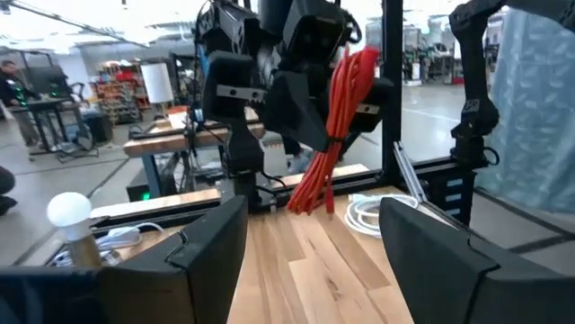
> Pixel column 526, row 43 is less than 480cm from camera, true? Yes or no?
yes
